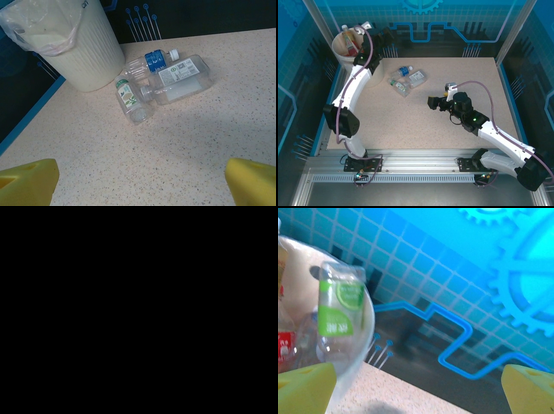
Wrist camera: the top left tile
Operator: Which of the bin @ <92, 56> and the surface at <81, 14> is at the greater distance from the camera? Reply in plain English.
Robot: Of the bin @ <92, 56> and the surface at <81, 14>, the more distant from the viewpoint is the bin @ <92, 56>.
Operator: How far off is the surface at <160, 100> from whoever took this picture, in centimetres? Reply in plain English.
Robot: The surface at <160, 100> is at a depth of 40.0 cm.
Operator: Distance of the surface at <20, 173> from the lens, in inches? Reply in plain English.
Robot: The surface at <20, 173> lies at roughly 2.8 in from the camera.
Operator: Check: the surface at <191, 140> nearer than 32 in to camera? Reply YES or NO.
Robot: YES
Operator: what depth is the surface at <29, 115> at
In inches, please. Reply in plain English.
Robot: The surface at <29, 115> sits 25.5 in from the camera.
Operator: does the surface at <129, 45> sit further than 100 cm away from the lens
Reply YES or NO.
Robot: NO
